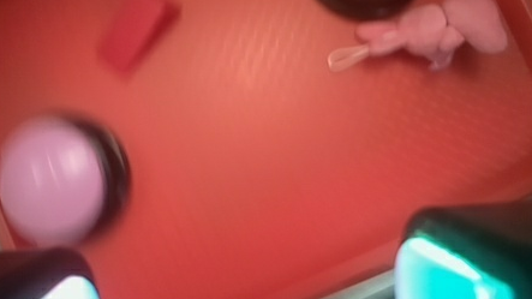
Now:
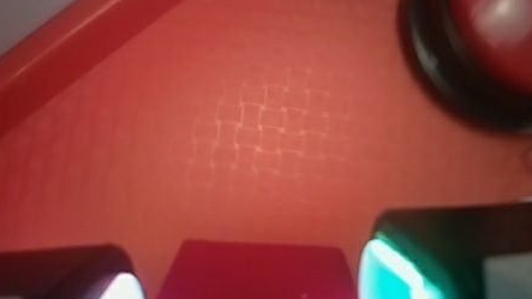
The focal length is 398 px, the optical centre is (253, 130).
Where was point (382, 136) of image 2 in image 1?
[281, 6]
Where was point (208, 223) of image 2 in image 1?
[177, 29]
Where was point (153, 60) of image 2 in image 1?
out of view
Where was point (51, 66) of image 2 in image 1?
out of view
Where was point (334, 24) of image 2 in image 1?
out of view
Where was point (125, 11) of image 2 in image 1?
out of view
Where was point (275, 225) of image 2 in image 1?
[211, 37]
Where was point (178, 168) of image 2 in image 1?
out of view
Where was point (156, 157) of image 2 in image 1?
out of view
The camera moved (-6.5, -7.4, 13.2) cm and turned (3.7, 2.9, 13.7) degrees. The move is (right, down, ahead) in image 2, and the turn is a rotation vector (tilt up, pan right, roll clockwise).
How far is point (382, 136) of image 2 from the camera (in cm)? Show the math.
Match in image 1: (281, 6)
Lens distortion: small
With the camera's turn undone = (281, 6) rotated by (-3.7, -2.9, -13.7) degrees = (234, 33)
Disparity in x = 234 − 382 = -148 px
Pixels from centre = 234 − 253 = -19 px
Depth = (focal length × move right − pixels from centre × move ahead) / disparity = (398 × (-6.5) − (-19) × 13.2) / (-148) = (-2587 − (-250.8)) / (-148) = -2336.2 / (-148) = 15.8 cm
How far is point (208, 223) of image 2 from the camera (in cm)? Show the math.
Match in image 1: (177, 29)
Lens distortion: small
With the camera's turn undone = (177, 29) rotated by (-3.7, -2.9, -13.7) degrees = (138, 78)
Disparity in y = 78 − 223 = -145 px
Pixels from centre = 78 − 130 = -52 px
Depth = (focal length × move down − pixels from centre × move ahead) / disparity = (398 × (-7.4) − (-52) × 13.2) / (-145) = (-2945.2 − (-686.4)) / (-145) = -2258.8 / (-145) = 15.6 cm
